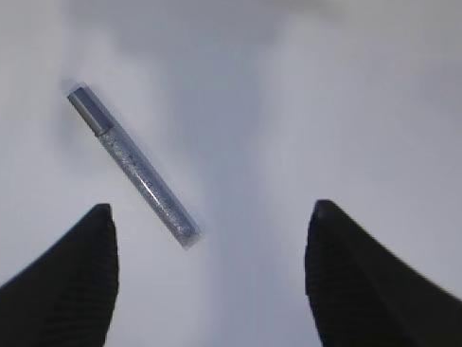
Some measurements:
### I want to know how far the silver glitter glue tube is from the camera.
30.4 centimetres

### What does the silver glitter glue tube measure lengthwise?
13.3 centimetres

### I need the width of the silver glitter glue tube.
1.8 centimetres

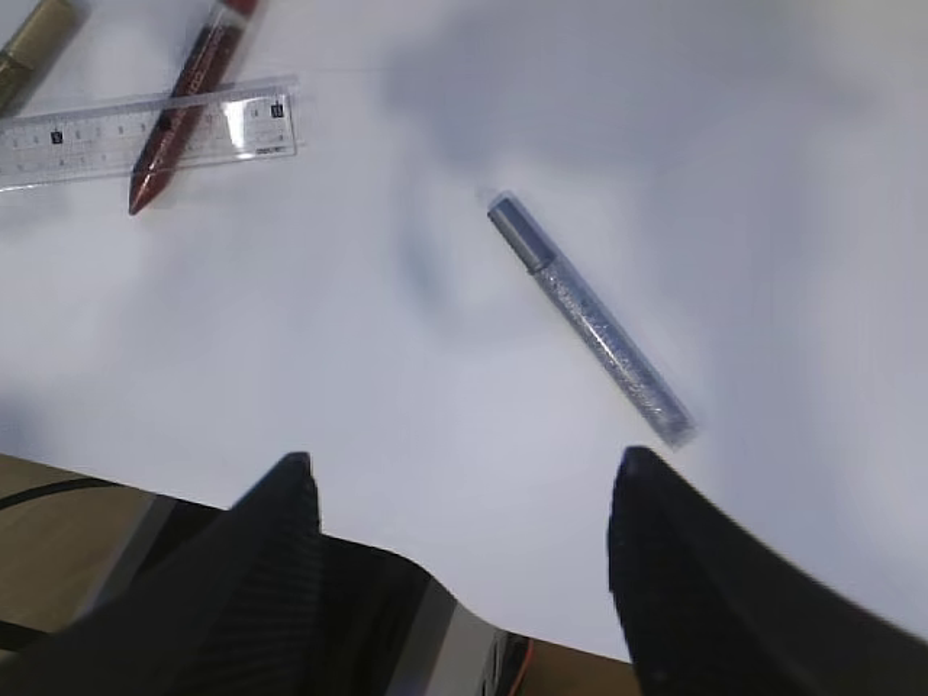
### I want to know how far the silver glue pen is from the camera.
29.8 centimetres

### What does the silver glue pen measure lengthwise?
13.2 centimetres

